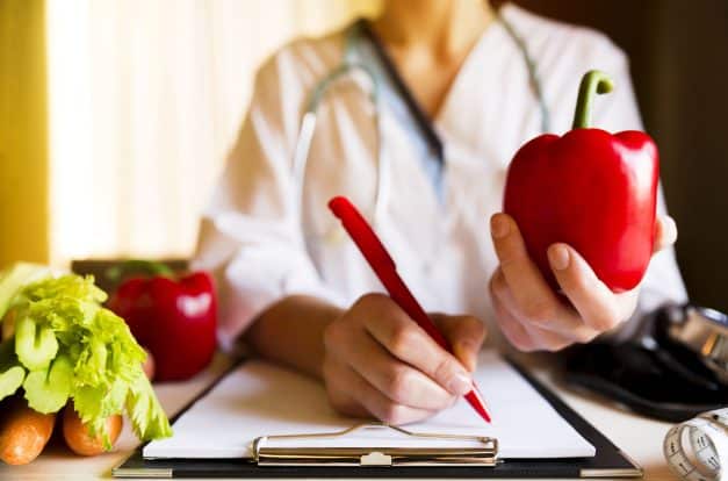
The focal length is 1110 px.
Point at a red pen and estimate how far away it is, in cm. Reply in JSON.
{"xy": [394, 280], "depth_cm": 56.9}
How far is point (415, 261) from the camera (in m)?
0.819
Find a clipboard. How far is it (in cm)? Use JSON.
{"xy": [395, 457], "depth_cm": 51.3}
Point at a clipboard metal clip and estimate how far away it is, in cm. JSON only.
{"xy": [375, 453], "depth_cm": 51.2}
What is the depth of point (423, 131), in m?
0.823
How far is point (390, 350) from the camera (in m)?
0.558
